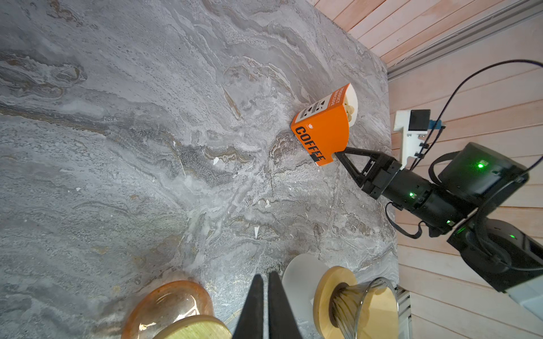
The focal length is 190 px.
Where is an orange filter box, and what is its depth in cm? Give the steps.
Position in the image: (321, 124)
Opposite edges: (317, 101), (347, 143)
Size in the image = sqrt((347 - 317)^2 + (143 - 101)^2) = 52 px
Physical size: about 9.1 cm
Distance = focal length * physical size / size in the image = 190 * 9.1 / 52 = 33.2 cm
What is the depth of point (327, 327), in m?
0.274
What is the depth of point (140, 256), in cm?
23.6
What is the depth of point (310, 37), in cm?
44.9
